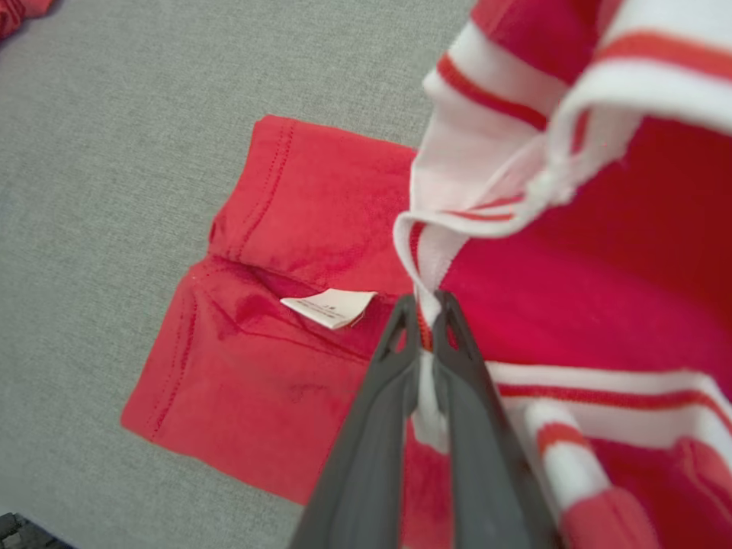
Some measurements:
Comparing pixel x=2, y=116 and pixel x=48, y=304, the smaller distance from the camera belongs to pixel x=48, y=304.
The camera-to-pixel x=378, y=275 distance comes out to 167 millimetres.
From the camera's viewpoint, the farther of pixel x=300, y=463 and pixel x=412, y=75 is pixel x=412, y=75.
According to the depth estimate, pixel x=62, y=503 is 205 millimetres from the camera.
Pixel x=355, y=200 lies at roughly 177 millimetres from the camera.
